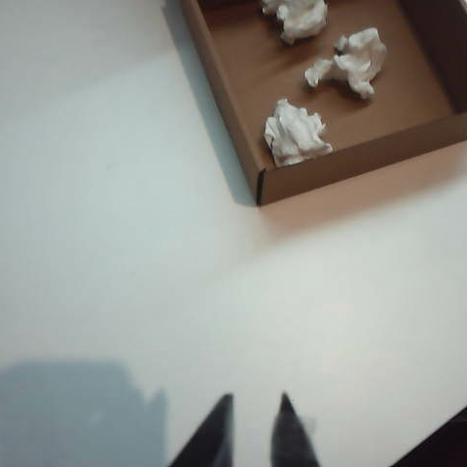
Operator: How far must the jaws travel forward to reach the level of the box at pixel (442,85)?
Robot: around 34.6 cm
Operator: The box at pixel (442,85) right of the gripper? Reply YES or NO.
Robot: YES
